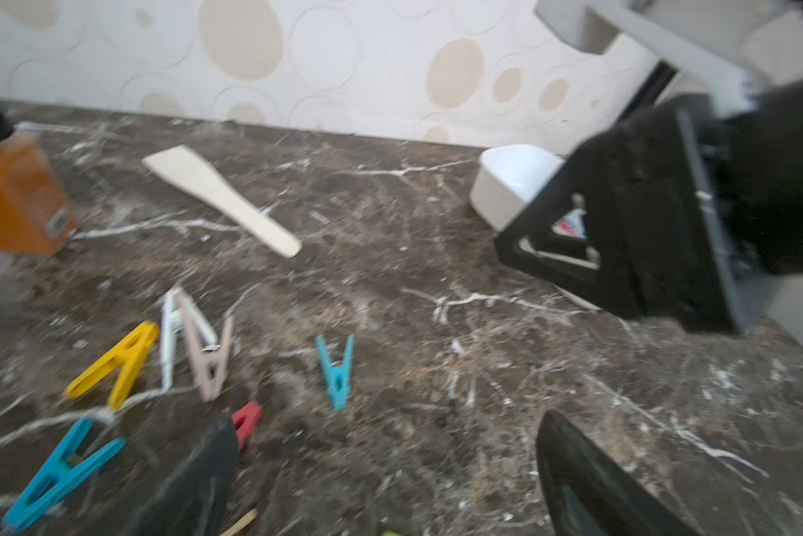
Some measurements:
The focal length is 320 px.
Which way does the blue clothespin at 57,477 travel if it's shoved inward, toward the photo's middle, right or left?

right

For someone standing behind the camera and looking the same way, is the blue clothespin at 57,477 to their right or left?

left

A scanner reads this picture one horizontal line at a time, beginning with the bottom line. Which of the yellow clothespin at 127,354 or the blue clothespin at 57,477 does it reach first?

the blue clothespin

